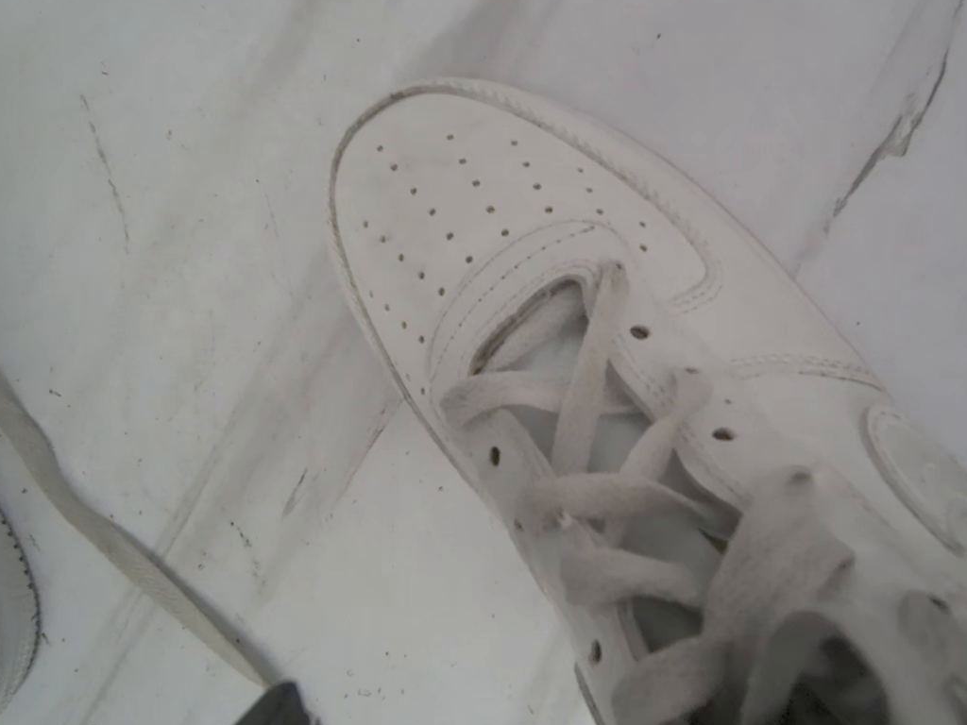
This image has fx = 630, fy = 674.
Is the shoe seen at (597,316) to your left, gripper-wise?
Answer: No.
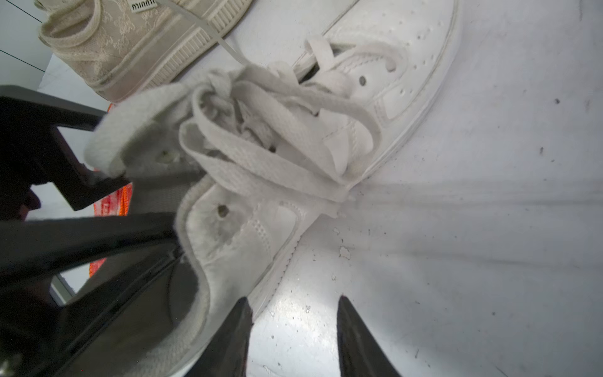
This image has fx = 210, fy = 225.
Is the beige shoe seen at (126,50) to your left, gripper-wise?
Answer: Yes.
